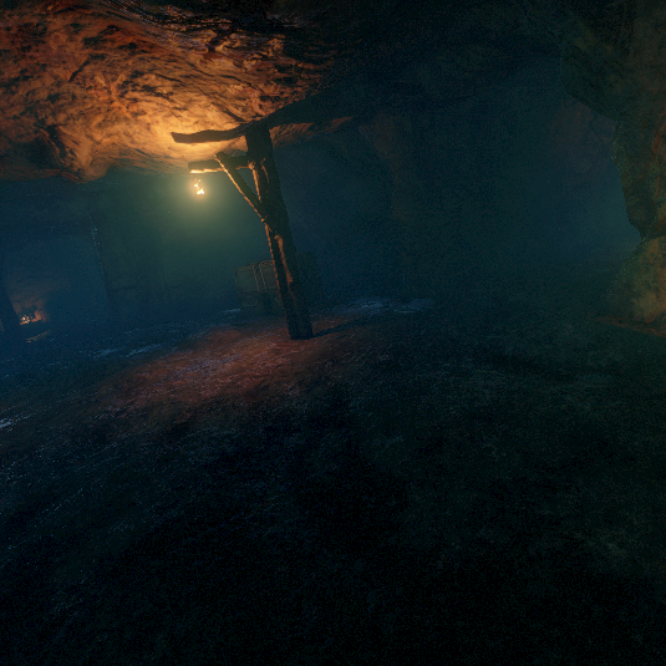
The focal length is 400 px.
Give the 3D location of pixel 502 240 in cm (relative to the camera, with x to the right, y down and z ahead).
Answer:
(508, -277, 1173)

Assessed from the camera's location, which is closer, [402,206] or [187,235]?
[402,206]

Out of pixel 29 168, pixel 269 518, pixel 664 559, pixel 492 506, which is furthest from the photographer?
pixel 29 168

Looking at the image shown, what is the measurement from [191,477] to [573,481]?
149 inches

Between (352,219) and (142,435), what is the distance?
10253 millimetres

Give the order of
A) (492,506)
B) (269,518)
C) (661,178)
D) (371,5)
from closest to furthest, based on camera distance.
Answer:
1. (492,506)
2. (269,518)
3. (371,5)
4. (661,178)

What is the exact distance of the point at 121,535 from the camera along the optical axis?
12.5ft

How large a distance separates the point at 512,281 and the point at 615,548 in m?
7.75

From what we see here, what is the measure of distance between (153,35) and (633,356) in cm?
732

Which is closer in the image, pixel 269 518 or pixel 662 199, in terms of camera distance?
pixel 269 518

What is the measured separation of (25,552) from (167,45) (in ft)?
19.6

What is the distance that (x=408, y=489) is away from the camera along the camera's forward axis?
3676 millimetres

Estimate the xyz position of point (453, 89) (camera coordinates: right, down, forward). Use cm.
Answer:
(249, -503, 793)

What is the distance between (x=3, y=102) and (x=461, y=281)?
9842 mm

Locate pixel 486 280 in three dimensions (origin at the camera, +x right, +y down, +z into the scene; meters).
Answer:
(3.98, -1.37, 10.21)

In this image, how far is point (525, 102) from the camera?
10.4m

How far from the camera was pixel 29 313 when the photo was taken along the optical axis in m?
22.5

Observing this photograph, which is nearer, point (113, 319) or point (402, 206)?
point (402, 206)

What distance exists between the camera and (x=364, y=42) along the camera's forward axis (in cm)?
532

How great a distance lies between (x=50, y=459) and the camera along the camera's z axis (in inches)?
229

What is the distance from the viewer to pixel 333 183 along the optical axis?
14109 mm

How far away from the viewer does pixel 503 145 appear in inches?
443

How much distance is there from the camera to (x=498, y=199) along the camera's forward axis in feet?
37.7
